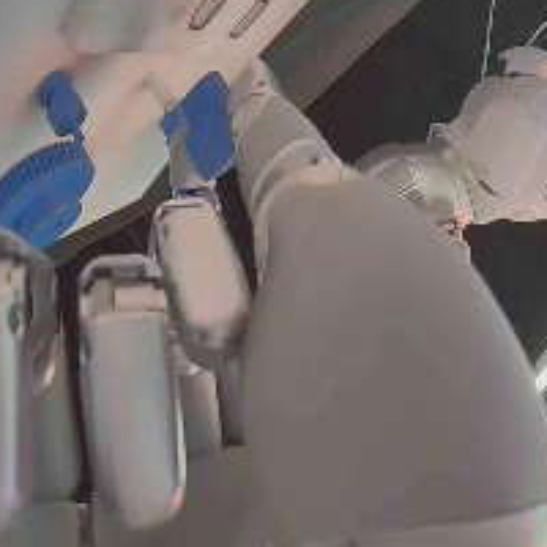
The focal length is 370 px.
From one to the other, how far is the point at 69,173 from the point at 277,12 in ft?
0.438

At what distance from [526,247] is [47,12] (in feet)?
4.134

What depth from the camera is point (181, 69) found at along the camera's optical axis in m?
0.181

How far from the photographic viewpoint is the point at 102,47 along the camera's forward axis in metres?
0.106

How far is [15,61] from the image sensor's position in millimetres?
88

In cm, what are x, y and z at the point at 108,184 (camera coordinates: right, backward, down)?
(-11.7, -24.2, -4.8)

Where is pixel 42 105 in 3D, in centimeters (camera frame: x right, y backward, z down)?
(-8.5, -11.3, -4.7)

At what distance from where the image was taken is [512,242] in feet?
3.242

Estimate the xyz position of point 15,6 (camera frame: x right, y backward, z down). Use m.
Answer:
(-0.069, -0.072, -0.054)

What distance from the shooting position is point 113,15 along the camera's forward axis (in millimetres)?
98

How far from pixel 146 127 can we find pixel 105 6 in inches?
4.84

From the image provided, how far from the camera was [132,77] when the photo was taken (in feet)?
0.498

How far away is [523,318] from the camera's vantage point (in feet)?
3.428

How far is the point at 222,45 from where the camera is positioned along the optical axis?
0.172 meters

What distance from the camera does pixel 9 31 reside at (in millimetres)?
77

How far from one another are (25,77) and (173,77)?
3.71 inches
